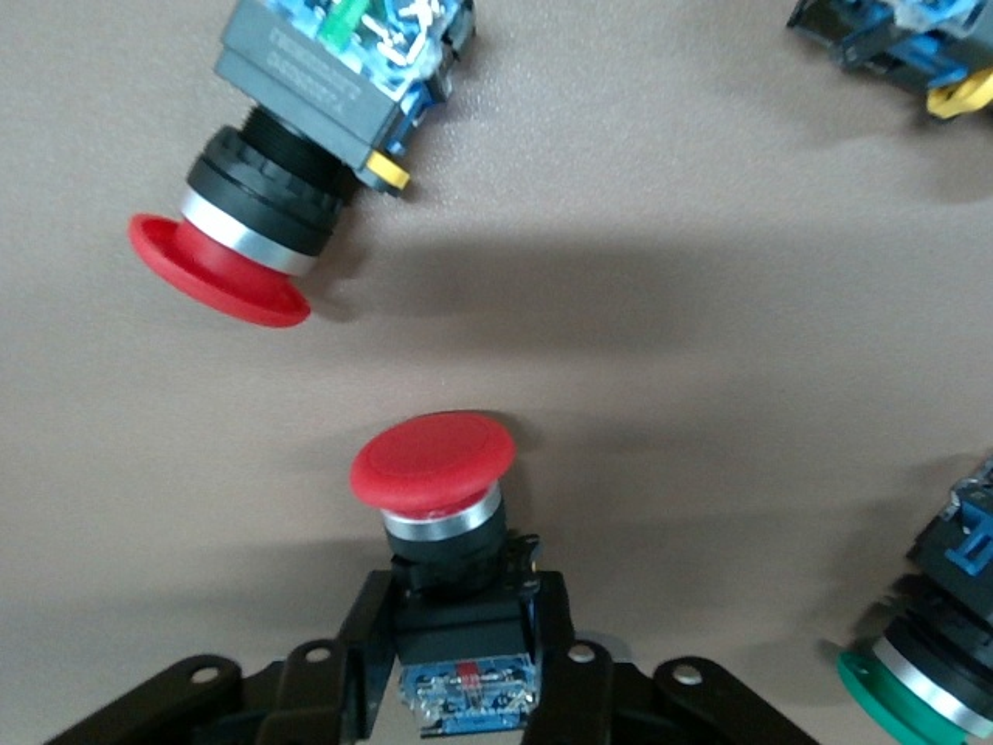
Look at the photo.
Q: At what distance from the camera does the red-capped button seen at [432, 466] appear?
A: About 13.7 centimetres
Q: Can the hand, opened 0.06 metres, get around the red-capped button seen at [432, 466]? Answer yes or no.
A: Yes
